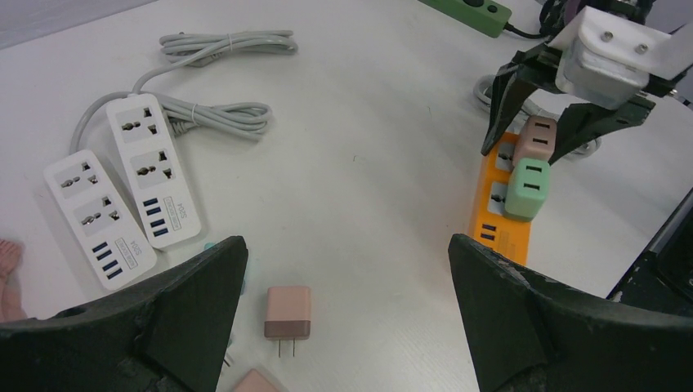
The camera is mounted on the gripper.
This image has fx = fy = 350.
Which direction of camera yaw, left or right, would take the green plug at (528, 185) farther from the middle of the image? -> Left
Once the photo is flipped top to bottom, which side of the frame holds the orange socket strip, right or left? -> Right
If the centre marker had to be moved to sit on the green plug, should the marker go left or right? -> Right
